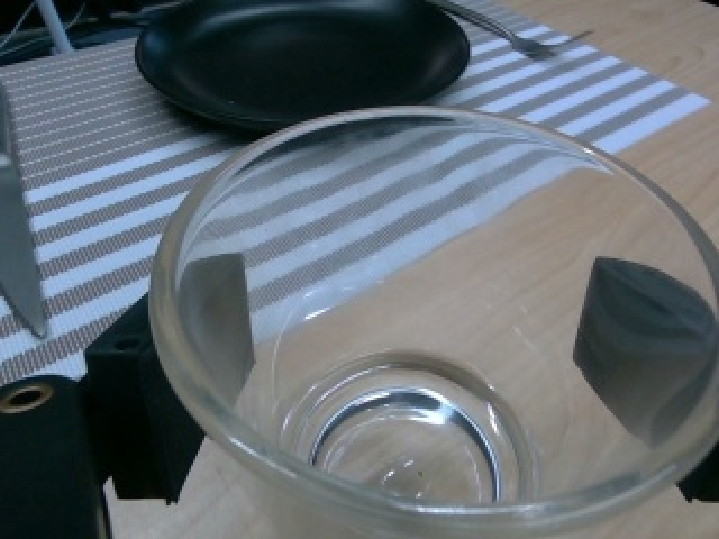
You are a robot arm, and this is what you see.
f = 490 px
distance from camera to the surface at [250, 129] (cm)? A rough figure will do. Answer in a sentence. I'd say 29 cm.
Which of these is closer to the viewer: the surface at [214, 126] or the surface at [39, 322]? Answer in a sentence. The surface at [39, 322] sits closer.
how far away is the surface at [5, 346] from the camera in this shot
I need it in cm. A rough figure will do. Tell me briefly. Looks like 19 cm.
Which is farther from the spot the photo was taken from, the surface at [106, 311] or the surface at [115, 48]? Answer in a sentence. It would be the surface at [115, 48].
Tell me the distance from the camera to the surface at [144, 192]. I need it in cm. A rough figure will do. Tell me briefly. 25 cm.
